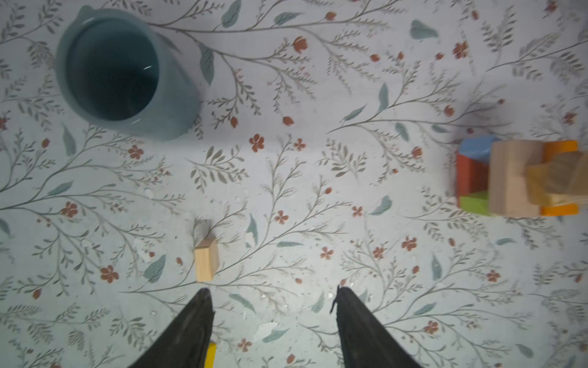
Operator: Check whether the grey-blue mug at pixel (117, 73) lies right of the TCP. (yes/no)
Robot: No.
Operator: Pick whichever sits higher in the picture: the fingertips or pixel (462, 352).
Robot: The fingertips are higher in the picture.
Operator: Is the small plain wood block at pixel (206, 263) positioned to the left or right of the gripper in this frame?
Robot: I'm going with left.
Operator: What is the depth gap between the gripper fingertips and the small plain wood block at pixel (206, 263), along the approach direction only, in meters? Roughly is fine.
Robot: 0.08 meters more.
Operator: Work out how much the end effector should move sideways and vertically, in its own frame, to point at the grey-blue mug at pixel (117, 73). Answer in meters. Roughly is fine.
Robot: Move 0.14 meters left and 0.09 meters up.
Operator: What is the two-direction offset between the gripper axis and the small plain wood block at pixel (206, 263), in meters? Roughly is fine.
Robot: You'd move 0.07 meters left and 0.07 meters down.
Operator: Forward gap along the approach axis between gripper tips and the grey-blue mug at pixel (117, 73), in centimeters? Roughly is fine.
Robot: Around 15 centimeters forward.
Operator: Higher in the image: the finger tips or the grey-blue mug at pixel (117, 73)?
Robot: In the image, the grey-blue mug at pixel (117, 73) appears higher than the finger tips.
